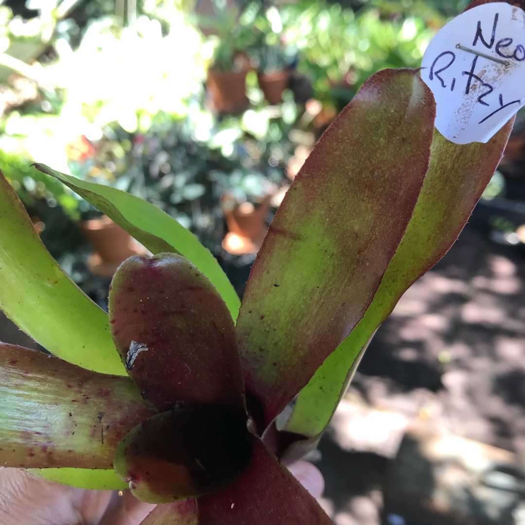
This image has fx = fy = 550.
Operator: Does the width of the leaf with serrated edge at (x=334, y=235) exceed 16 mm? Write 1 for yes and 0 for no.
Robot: 1
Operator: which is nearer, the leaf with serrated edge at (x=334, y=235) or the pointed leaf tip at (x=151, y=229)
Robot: In the comparison between the leaf with serrated edge at (x=334, y=235) and the pointed leaf tip at (x=151, y=229), the closer to the camera is the leaf with serrated edge.
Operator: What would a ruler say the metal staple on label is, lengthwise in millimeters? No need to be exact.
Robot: Measured end to end, the metal staple on label is approximately 12 mm.
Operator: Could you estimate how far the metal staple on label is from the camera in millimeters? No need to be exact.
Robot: The distance from the camera to the metal staple on label comes out to 119 mm.
